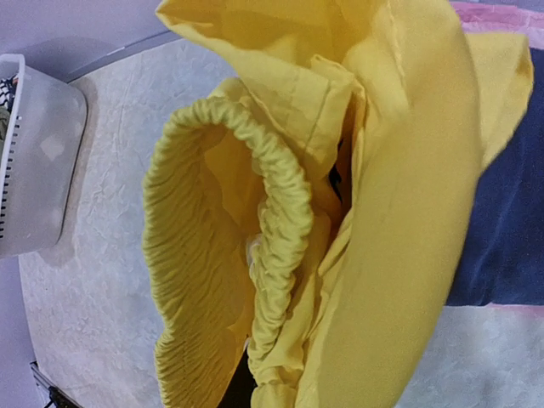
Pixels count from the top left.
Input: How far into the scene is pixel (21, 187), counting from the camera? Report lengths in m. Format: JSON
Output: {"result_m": 0.304}
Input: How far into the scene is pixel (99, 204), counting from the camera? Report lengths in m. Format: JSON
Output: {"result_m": 0.388}
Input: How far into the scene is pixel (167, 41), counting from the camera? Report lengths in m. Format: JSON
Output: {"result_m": 0.350}
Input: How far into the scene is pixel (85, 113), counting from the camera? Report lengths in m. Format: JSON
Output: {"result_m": 0.396}
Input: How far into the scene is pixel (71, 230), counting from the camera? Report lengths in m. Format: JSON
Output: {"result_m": 0.417}
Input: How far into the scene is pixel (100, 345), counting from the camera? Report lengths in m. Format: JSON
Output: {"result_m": 0.400}
